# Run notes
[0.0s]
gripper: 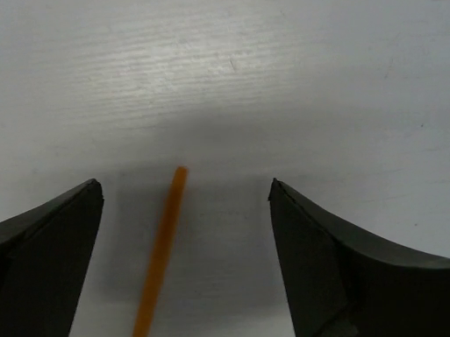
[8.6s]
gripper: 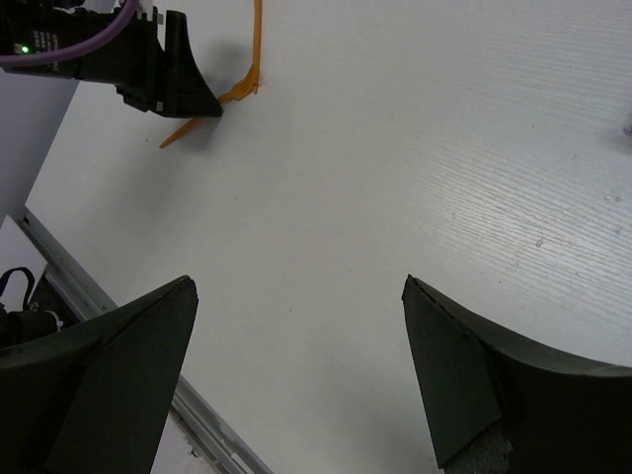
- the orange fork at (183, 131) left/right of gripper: left
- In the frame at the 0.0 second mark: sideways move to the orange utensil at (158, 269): left: 1.6 centimeters
